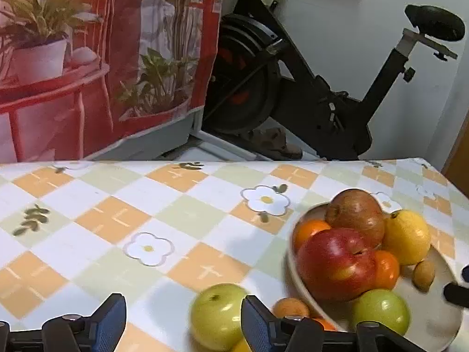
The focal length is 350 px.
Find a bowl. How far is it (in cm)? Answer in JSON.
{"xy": [435, 320], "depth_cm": 24.4}
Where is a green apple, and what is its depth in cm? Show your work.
Pixel: (215, 307)
Opposite edges: (213, 350), (220, 283)
Span in the image = √((220 − 213)² + (350 − 283)²) = 67 px
Real span ≈ 4.3 cm
Distance from the camera = focal length × real span / span in the image = 350 × 4.3 / 67 = 22.5 cm
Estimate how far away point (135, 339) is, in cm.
22.5
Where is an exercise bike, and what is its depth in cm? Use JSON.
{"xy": [249, 91], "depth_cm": 119.0}
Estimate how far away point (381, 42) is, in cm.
101.2
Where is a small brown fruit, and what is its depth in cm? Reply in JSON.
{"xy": [425, 271], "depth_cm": 27.0}
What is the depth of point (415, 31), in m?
0.772
